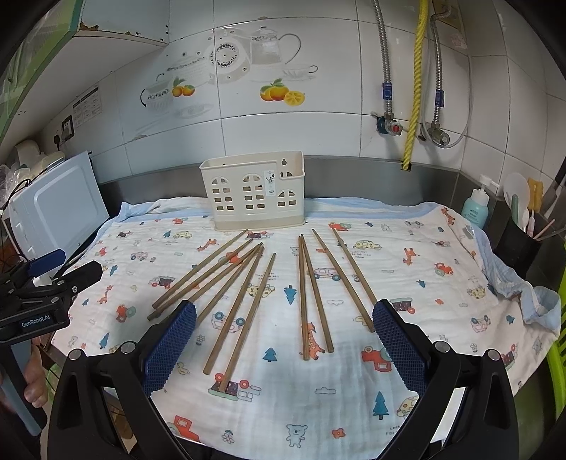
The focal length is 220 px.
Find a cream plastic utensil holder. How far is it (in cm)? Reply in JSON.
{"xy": [252, 190], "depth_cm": 39.5}
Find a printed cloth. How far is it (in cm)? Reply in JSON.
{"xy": [340, 404], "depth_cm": 17.3}
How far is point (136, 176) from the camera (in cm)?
52.1
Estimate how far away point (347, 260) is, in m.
0.355
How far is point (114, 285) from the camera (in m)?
0.322
